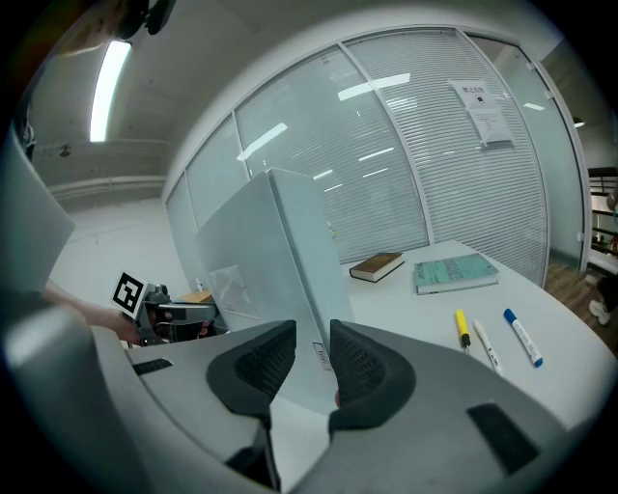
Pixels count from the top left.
(1) Tell me the distance from the camera to the spot at pixel 363,226. Use cm. Number only.
Solution: 88.5
(2) What is the distance between the camera and the spot at pixel 198,139? Use cm. Number only.
Solution: 129.9
(3) For this image, is the spot at pixel 234,279 less than 30 cm away from the camera? (Y/N)
Solution: Y
(4) What distance separates the spot at pixel 347,129 from the camera? Use cm. Number only.
Solution: 77.0
(5) Less than 14 cm from the camera: is that where the spot at pixel 207,330 is? (Y/N)
Solution: N
(6) Now determine: the spot at pixel 398,138 or the spot at pixel 430,339, which is farther from the camera?
Solution: spot at pixel 398,138
(7) Could you work out the distance between the spot at pixel 347,129 and the spot at pixel 234,279? Use cm. Number only.
Solution: 105.8
